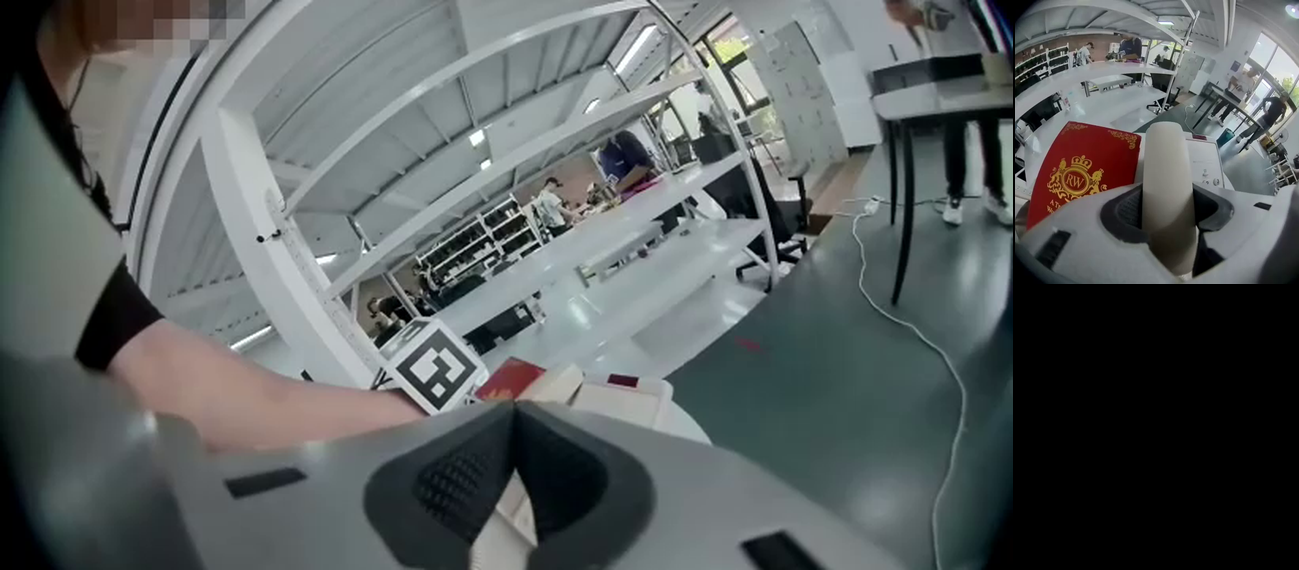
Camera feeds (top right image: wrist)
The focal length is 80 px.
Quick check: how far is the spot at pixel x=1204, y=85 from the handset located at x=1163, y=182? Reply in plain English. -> Looks like 4.35 m.
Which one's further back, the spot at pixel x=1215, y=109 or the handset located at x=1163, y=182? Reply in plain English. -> I'd go with the spot at pixel x=1215, y=109.
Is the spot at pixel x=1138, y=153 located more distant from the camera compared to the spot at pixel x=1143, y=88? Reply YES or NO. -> NO
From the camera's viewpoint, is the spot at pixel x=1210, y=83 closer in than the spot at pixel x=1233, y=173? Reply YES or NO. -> NO
